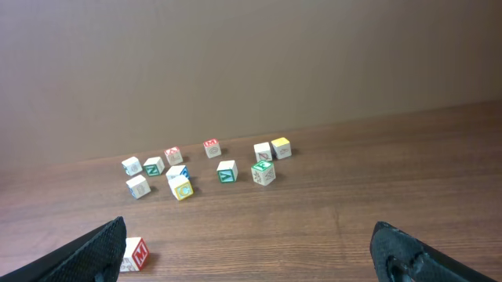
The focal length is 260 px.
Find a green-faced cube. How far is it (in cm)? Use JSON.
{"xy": [227, 171], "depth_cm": 46.1}
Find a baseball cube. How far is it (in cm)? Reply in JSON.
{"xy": [136, 253], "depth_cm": 32.2}
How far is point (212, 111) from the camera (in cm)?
62.0
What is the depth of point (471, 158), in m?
0.393
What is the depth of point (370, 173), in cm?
41.0
